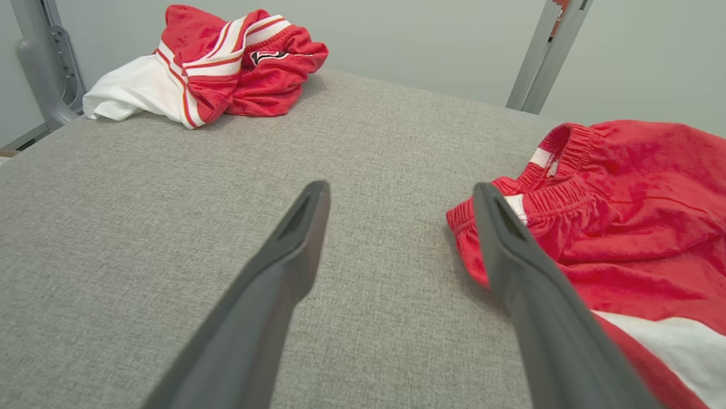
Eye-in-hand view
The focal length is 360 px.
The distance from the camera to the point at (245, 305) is 72 millimeters.
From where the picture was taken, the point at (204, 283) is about 206 millimeters away.
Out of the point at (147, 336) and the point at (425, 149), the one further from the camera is the point at (425, 149).
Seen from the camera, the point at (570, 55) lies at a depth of 640 millimeters.
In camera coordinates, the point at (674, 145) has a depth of 254 millimeters.
